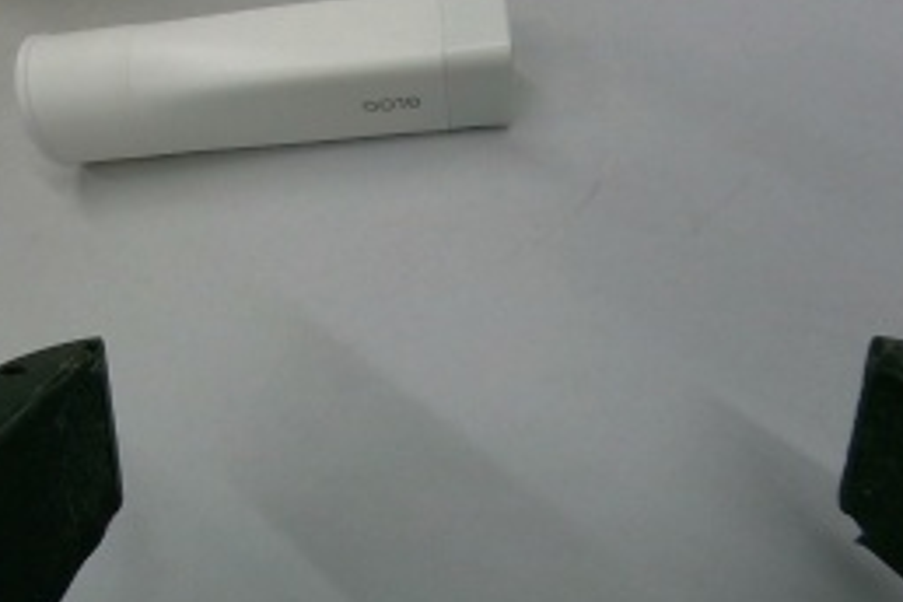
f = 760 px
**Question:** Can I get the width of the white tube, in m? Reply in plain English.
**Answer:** To fit around the white tube, the fingers should spread 0.022 meters.

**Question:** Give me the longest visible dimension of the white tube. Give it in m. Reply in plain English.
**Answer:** The actual length of the white tube is close to 0.087 meters.

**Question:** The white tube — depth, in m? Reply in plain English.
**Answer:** In camera coordinates, the white tube has a depth of 0.131 meters.

